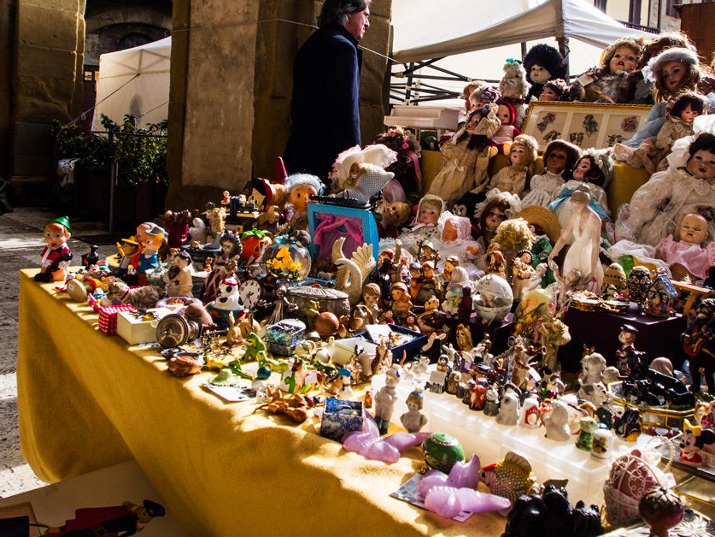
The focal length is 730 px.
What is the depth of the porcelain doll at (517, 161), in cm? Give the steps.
Endpoints: (530, 136), (497, 191)
Physical span ≈ 27.8 cm
Apparent span = sqrt((530 - 497)^2 + (191 - 136)^2) = 64 px
Depth = focal length * physical span / apparent span = 730 * 27.8 / 64 = 317.1 cm
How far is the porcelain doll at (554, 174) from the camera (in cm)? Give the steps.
Endpoints: (568, 141), (537, 206)
Physical span ≈ 29.1 cm
Apparent span = sqrt((568 - 537)^2 + (206 - 141)^2) = 72 px
Depth = focal length * physical span / apparent span = 730 * 29.1 / 72 = 295.0 cm
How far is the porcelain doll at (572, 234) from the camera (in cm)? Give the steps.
Endpoints: (576, 189), (576, 290)
Physical span ≈ 32.7 cm
Apparent span = 290 - 189 = 101 px
Depth = focal length * physical span / apparent span = 730 * 32.7 / 101 = 236.3 cm
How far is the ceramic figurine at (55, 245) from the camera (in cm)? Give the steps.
Endpoints: (63, 216), (50, 282)
Physical span ≈ 27.5 cm
Apparent span = sqrt((63 - 50)^2 + (282 - 216)^2) = 67 px
Depth = focal length * physical span / apparent span = 730 * 27.5 / 67 = 299.6 cm
